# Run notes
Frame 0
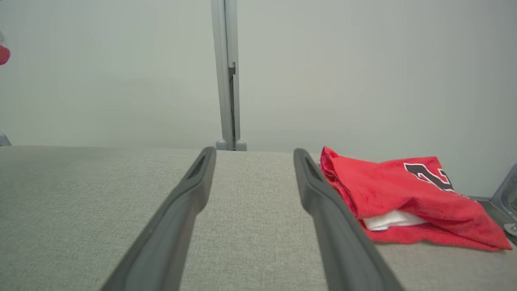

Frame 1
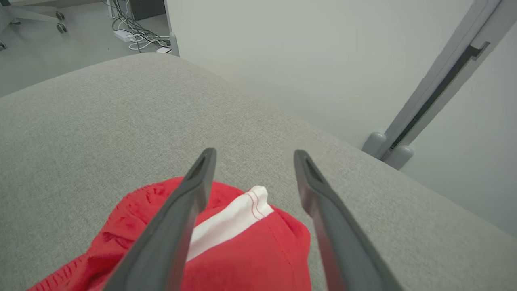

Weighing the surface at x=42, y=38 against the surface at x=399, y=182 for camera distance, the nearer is the surface at x=399, y=182.
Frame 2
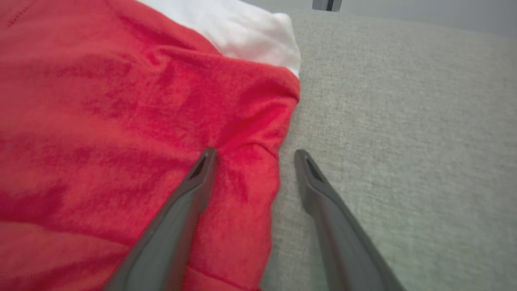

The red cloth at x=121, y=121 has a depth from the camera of 9.7 cm.
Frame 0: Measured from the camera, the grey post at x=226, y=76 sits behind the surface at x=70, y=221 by 37.3 cm.
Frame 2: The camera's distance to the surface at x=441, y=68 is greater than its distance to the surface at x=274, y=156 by 4.5 cm.
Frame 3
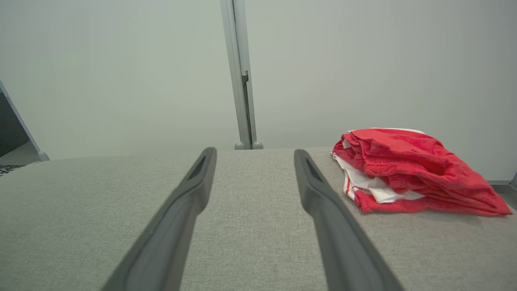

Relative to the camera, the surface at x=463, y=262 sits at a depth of 18.6 cm.
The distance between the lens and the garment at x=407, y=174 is 24.2 cm.
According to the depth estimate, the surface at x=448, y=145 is 67.5 cm from the camera.
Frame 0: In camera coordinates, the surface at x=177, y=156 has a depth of 38.3 cm.
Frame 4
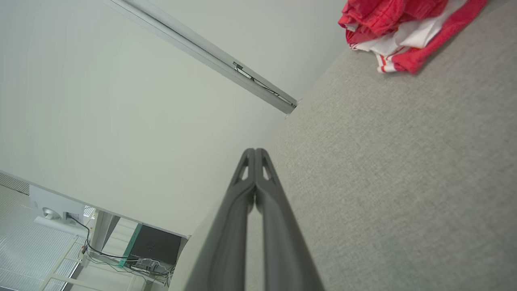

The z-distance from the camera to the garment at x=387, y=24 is 18.0 cm.
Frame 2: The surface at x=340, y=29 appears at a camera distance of 17.8 cm.
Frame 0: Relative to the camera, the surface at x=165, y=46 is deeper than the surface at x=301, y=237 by 34.8 cm.
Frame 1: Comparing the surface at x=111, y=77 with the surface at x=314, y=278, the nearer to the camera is the surface at x=314, y=278.
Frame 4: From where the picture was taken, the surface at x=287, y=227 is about 6.1 cm away.
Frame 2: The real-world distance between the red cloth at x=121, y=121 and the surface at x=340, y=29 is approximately 18.9 cm.
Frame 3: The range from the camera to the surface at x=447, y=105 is 61.5 cm.
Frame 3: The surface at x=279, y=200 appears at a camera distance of 28.6 cm.
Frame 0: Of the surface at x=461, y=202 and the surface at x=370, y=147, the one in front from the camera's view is the surface at x=461, y=202.
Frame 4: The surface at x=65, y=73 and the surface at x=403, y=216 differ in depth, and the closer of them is the surface at x=403, y=216.
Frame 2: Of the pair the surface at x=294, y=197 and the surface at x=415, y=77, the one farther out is the surface at x=415, y=77.
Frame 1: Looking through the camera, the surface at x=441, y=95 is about 40.1 cm away.
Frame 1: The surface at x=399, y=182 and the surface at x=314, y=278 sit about 18.9 cm from each other.
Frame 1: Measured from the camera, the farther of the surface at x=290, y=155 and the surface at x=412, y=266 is the surface at x=290, y=155.
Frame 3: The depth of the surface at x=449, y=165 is 21.9 cm.
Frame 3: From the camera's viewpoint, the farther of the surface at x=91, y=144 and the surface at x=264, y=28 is the surface at x=91, y=144.
